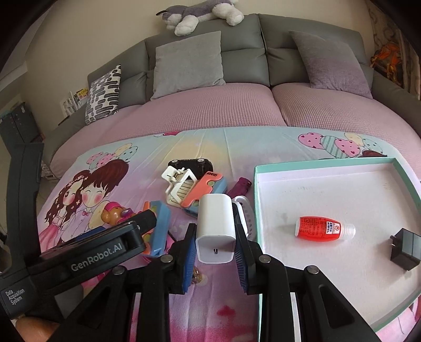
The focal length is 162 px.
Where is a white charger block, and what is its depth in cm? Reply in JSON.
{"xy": [216, 228], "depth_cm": 10.7}
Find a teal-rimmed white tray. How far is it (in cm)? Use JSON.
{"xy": [310, 168], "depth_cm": 19.7}
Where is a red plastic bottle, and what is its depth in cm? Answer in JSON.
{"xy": [325, 228], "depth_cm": 13.5}
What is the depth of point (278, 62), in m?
0.633
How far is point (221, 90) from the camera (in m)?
0.601
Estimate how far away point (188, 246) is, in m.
0.091
